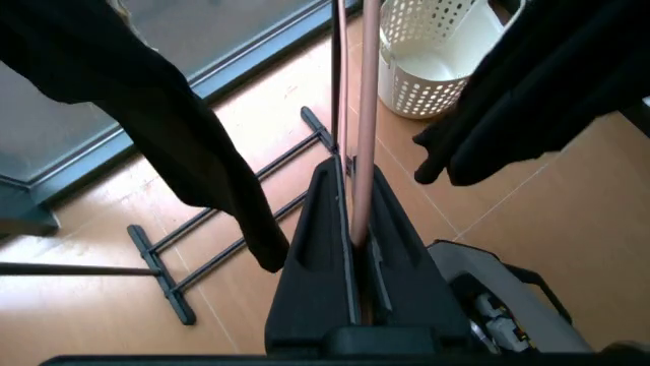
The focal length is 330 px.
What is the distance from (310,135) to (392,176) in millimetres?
336

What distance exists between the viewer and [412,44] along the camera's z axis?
4.225 feet

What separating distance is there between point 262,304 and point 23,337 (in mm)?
774

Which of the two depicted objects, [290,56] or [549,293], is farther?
[290,56]

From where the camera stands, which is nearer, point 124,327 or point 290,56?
point 124,327

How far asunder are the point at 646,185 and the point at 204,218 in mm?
1591

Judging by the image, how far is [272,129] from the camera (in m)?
1.247

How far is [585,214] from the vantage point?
3.808 feet

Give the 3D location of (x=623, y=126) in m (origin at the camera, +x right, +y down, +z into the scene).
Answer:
(1.159, -0.211, 1.253)

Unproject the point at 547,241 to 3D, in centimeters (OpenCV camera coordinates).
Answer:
(79.0, 20.7, 113.7)

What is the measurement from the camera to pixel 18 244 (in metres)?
1.144

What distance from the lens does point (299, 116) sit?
49.68 inches

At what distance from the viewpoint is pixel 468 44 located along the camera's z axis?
1172 mm

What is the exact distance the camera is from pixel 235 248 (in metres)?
1.129

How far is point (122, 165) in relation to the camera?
47.63 inches

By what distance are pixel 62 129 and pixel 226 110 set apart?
1.724 ft

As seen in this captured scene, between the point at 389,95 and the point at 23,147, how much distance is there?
1.187 metres

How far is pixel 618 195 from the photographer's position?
1177mm

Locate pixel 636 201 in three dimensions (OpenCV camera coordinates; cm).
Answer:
(112.8, 7.2, 116.8)

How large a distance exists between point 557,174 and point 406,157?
0.555 m

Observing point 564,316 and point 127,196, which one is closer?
point 564,316
